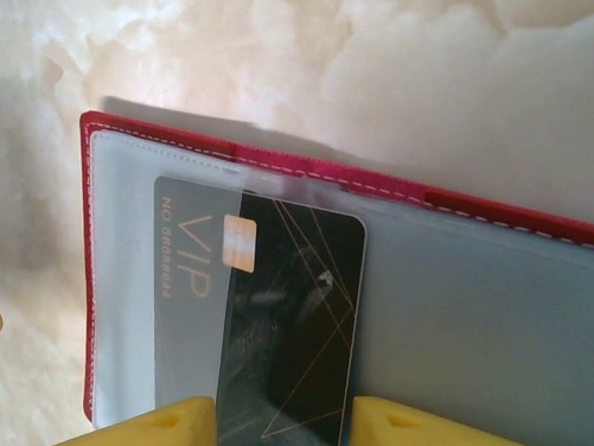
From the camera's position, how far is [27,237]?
0.583 feet

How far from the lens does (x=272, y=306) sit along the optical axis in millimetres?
101

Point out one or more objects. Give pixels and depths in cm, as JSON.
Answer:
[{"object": "dark credit card", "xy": [288, 298], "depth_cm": 9.8}]

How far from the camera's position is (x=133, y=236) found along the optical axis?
0.426 ft

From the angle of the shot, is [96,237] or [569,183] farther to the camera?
[96,237]

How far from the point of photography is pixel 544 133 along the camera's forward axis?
0.235 feet

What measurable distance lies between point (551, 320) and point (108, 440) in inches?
2.79

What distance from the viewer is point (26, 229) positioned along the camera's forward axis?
17.7cm

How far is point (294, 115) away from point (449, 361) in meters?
0.056

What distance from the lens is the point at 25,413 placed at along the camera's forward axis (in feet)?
0.680

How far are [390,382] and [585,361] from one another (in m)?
0.033

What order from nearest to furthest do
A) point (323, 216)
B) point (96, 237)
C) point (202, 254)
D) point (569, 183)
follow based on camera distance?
point (569, 183) < point (323, 216) < point (202, 254) < point (96, 237)

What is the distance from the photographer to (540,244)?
71 mm

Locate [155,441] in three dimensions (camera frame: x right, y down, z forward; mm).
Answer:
(-22, 34, 70)

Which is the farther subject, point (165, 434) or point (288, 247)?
point (288, 247)

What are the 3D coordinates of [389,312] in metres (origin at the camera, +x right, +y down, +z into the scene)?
(0.017, 0.017, 0.086)

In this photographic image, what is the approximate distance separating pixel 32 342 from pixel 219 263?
0.130 metres

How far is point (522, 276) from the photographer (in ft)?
0.240
